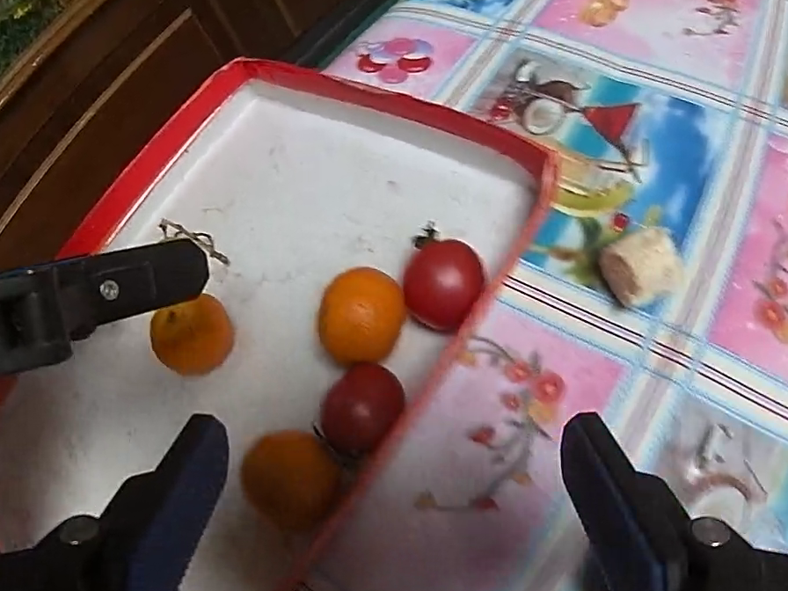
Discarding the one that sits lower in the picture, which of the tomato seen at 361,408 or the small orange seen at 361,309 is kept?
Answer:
The small orange
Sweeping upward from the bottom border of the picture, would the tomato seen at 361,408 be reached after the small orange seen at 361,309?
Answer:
No
